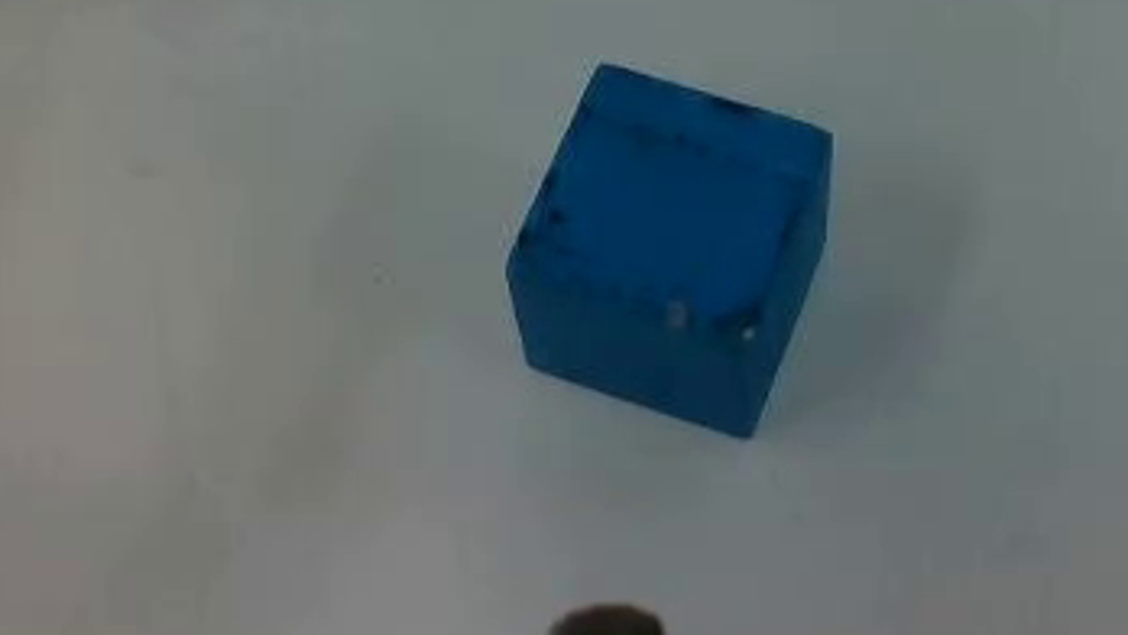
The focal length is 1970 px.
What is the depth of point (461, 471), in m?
0.405
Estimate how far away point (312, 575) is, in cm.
39.4
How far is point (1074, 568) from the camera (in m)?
0.394
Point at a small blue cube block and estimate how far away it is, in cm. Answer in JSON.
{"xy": [669, 247], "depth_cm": 37.3}
